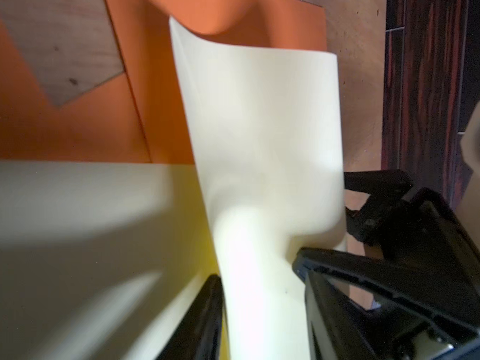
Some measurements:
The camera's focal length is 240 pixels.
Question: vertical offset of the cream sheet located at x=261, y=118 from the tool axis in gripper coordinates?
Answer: up: 2.1 in

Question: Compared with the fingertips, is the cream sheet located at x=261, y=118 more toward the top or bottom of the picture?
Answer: top

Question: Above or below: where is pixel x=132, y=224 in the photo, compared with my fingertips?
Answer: above

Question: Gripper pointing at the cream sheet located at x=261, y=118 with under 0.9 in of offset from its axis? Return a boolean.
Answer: false

